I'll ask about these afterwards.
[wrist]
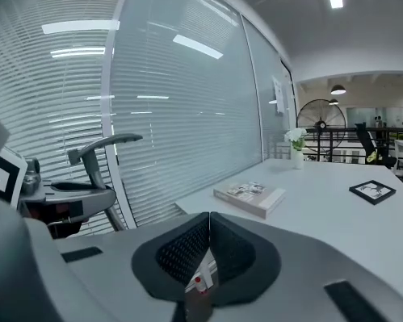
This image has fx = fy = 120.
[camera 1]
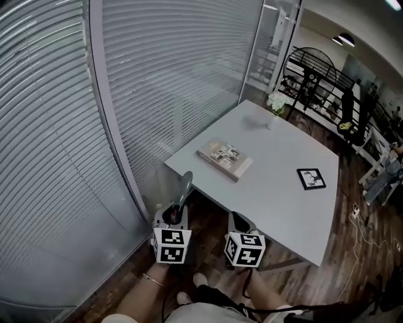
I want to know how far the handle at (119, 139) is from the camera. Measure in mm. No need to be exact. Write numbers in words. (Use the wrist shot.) one hundred fifty-seven millimetres
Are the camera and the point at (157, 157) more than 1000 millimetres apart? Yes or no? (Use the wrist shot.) no
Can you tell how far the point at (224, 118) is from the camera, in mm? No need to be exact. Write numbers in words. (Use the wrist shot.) seven hundred fourteen millimetres
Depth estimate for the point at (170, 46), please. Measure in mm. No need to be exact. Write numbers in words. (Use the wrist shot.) four hundred sixty-four millimetres
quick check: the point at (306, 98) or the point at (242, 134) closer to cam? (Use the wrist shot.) the point at (242, 134)
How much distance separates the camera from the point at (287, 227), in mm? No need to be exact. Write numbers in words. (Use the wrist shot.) two hundred seventy-eight millimetres
